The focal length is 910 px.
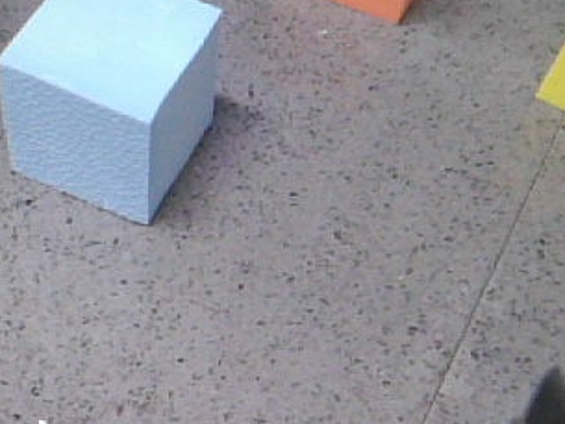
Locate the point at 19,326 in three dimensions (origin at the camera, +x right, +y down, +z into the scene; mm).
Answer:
(-92, 40, 310)

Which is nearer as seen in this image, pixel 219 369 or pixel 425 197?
pixel 219 369

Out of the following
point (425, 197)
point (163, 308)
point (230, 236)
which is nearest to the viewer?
point (163, 308)

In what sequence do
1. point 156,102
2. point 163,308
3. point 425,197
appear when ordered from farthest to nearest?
point 425,197
point 163,308
point 156,102

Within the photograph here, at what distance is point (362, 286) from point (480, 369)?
5.0 centimetres

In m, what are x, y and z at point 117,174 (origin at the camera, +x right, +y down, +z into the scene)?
(-0.058, -0.013, 0.321)

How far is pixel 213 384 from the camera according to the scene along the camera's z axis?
0.309 m

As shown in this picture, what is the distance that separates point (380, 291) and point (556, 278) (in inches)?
2.66

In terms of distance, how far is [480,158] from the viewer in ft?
1.273

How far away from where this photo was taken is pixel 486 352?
1.094 ft

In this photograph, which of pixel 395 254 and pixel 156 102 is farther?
pixel 395 254

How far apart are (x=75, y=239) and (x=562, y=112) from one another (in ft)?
0.705

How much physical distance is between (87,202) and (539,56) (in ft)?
0.705

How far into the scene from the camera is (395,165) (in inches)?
14.93

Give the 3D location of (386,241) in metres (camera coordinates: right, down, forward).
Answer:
(0.039, 0.011, 0.356)

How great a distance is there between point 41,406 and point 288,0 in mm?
225

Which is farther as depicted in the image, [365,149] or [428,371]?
[365,149]

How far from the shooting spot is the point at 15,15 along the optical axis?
40.0cm

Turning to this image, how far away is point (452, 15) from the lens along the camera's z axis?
437 mm

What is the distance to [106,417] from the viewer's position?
296 millimetres

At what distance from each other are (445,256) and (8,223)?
0.166 metres

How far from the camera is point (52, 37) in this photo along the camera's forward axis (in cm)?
31.2

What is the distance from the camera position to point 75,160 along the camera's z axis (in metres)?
0.325
